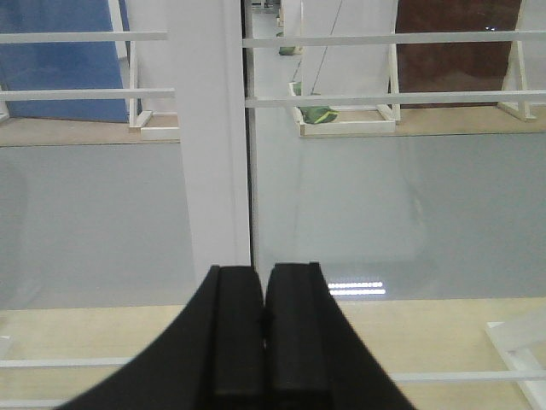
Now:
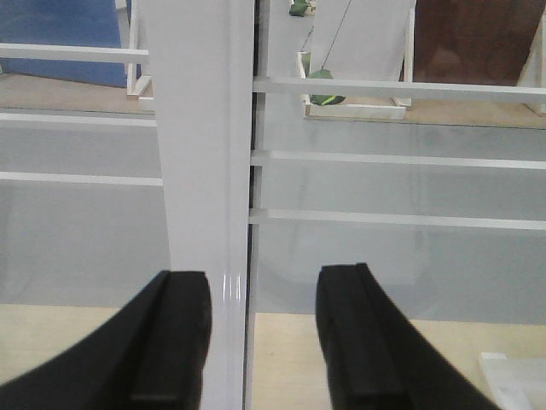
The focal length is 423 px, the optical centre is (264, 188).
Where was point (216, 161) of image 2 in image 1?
[216, 50]
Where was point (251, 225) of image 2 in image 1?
[249, 113]
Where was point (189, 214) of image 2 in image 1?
[196, 103]
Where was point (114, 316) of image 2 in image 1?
on the gripper
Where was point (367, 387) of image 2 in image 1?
on the gripper
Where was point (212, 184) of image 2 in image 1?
[214, 73]
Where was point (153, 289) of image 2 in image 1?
on the gripper
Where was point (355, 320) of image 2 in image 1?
on the gripper
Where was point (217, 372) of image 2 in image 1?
hidden
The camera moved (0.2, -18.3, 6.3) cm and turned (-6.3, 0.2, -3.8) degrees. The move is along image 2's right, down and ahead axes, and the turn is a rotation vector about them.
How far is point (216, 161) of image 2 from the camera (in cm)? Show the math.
In image 1: (216, 50)
Lens distortion: small
Without the rotation = (216, 50) rotated by (6.3, -0.2, 3.8) degrees = (224, -7)
Parallax in y = -7 - 161 = -168 px
Pixels from centre = -7 - 188 = -195 px
Depth = (focal length · move down - pixels from centre · move ahead) / parallax = (423 · (-18.3) - (-195) · 6.3) / (-168) = (-7740.9 - (-1228.5)) / (-168) = -6512.4 / (-168) = 38.8 cm
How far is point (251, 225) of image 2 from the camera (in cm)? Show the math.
In image 1: (249, 113)
Lens distortion: small
Without the rotation = (249, 113) rotated by (6.3, -0.2, 3.8) degrees = (254, 63)
Parallax in y = 63 - 225 = -162 px
Pixels from centre = 63 - 188 = -125 px
Depth = (focal length · move down - pixels from centre · move ahead) / parallax = (423 · (-18.3) - (-125) · 6.3) / (-162) = (-7740.9 - (-787.5)) / (-162) = -6953.4 / (-162) = 42.9 cm
